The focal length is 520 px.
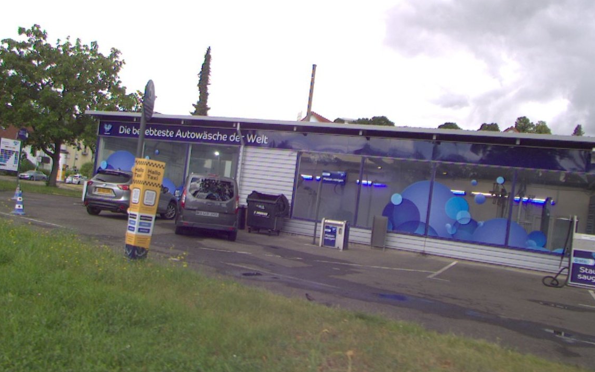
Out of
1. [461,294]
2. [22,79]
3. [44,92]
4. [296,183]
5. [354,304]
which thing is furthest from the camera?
[22,79]

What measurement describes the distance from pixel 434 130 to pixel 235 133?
7.85 meters

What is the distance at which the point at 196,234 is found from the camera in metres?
16.1

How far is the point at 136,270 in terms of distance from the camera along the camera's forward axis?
6.38 meters

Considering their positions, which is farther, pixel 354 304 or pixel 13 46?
pixel 13 46

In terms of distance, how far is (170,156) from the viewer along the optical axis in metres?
27.8

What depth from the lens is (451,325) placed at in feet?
22.7

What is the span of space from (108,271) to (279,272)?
14.8ft

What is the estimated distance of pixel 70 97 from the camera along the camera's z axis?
30.6 metres

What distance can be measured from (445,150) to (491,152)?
1421mm

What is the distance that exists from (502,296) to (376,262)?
431cm

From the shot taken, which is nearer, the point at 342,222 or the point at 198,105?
the point at 342,222

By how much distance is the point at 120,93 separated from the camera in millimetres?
34559

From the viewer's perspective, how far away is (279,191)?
19.7 metres

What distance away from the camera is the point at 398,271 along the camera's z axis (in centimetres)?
1303

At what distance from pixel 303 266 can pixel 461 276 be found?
4614 mm

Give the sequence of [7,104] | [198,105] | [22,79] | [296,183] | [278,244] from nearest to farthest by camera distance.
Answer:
[278,244] → [296,183] → [7,104] → [22,79] → [198,105]

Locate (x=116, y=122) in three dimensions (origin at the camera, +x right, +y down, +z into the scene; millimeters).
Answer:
(-8142, -2732, 23071)

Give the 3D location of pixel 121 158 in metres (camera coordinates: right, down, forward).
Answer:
(-7.83, -1.17, 22.91)

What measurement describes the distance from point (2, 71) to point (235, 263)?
3177 cm

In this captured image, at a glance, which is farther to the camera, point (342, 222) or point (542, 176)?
point (542, 176)

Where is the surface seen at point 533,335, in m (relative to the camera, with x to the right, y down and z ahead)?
(3.29, 2.00, 7.20)

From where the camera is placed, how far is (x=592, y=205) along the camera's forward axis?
19.5 metres
